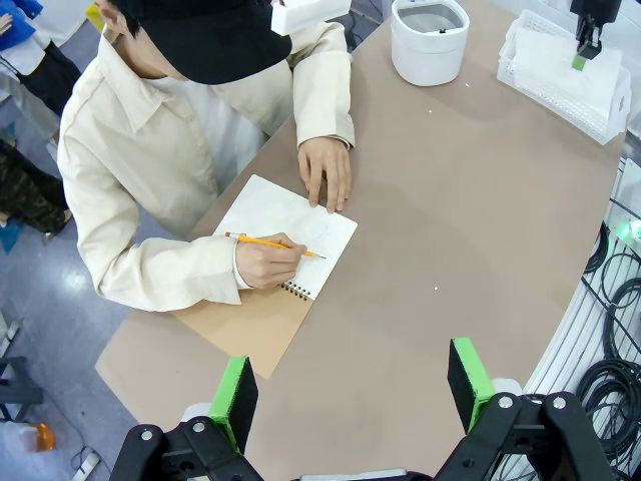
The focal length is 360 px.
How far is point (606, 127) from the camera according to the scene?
50.6cm

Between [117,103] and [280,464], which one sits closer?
[117,103]

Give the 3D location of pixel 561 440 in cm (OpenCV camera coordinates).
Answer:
(6.4, 5.2, 7.2)

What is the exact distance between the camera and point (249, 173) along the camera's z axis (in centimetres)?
62.4

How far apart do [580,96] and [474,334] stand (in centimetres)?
56.2

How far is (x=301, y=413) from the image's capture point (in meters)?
0.50

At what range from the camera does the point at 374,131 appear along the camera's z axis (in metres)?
0.62

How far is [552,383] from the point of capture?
57.4 cm

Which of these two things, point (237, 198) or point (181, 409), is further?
point (237, 198)

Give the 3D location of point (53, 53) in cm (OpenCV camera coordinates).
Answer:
(-123.8, -89.1, 117.6)

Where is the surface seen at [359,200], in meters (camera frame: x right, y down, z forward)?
(0.062, -0.073, 0.581)

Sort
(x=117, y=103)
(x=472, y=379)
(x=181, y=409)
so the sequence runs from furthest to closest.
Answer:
(x=181, y=409), (x=117, y=103), (x=472, y=379)

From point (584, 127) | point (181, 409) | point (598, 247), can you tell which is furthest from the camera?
point (598, 247)

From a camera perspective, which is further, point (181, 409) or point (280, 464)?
point (181, 409)

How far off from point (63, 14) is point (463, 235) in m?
3.79

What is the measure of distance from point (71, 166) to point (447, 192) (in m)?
0.60

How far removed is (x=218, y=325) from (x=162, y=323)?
0.11 metres

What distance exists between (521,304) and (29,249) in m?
2.40

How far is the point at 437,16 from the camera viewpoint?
22.95 inches

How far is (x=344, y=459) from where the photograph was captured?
0.47 m

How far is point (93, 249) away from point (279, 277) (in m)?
0.31

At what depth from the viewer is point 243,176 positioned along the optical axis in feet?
2.05

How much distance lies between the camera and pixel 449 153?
23.05 inches
